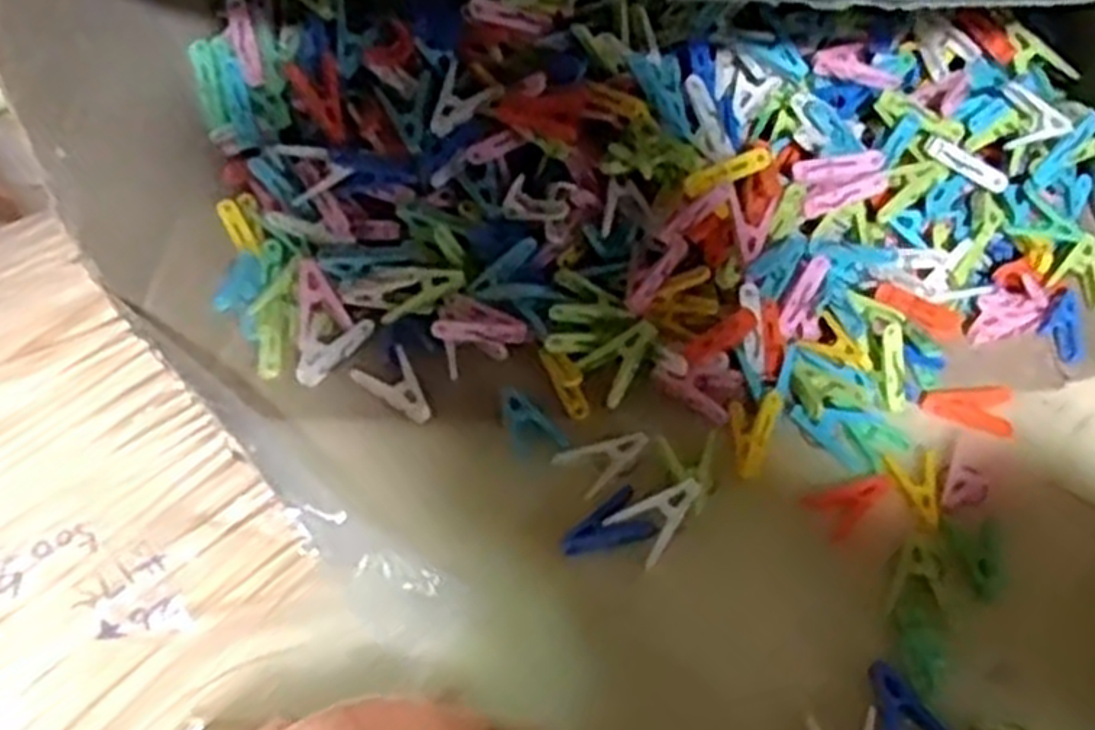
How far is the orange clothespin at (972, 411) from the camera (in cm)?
67.6
